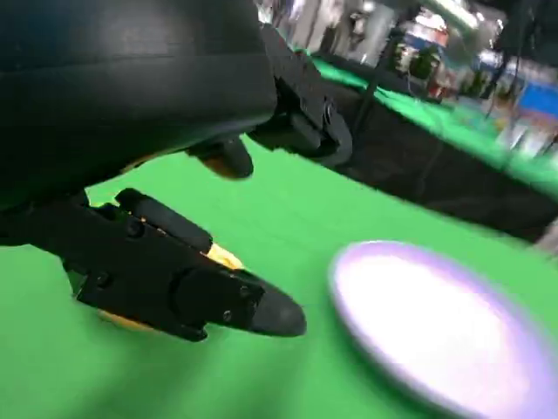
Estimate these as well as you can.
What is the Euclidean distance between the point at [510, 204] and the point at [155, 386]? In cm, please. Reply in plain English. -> A string stretched from the point at [510, 204] to the point at [155, 386] would measure 103.1 cm.
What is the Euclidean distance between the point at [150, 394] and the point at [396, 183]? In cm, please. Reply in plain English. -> A string stretched from the point at [150, 394] to the point at [396, 183] would measure 93.1 cm.
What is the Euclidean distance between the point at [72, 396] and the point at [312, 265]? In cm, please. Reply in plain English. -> A string stretched from the point at [72, 396] to the point at [312, 265] would measure 20.6 cm.
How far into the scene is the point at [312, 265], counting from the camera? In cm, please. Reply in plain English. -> The estimated depth of the point at [312, 265] from the camera is 32.3 cm.
